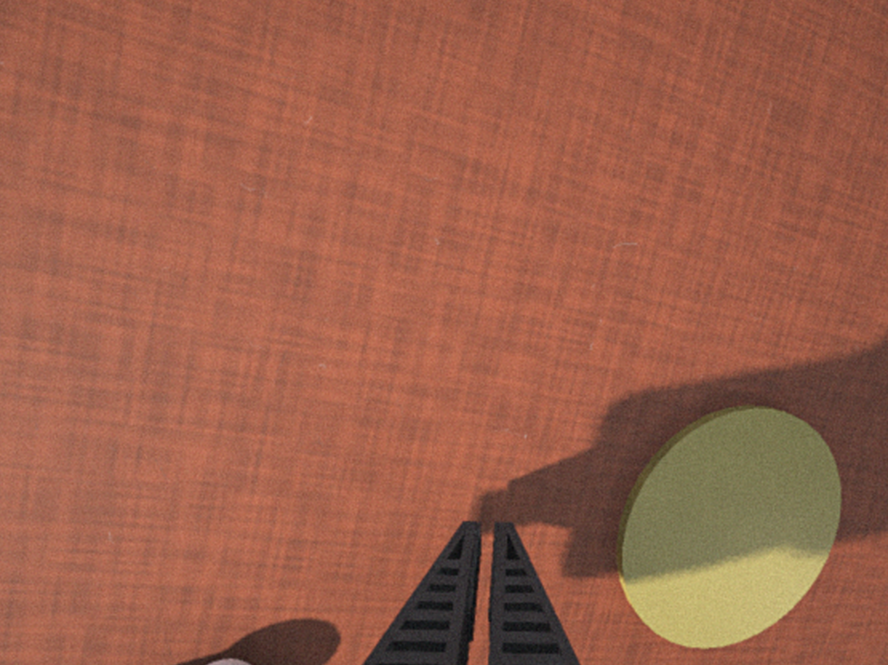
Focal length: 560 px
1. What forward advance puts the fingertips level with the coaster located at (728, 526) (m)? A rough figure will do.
0.03m
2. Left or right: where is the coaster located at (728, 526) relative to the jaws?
right
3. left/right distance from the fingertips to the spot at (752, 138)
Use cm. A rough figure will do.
8cm to the right
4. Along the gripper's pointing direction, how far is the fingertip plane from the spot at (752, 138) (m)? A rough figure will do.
0.07m
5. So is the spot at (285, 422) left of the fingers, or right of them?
left
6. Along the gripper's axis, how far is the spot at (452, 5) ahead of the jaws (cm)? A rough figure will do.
5cm
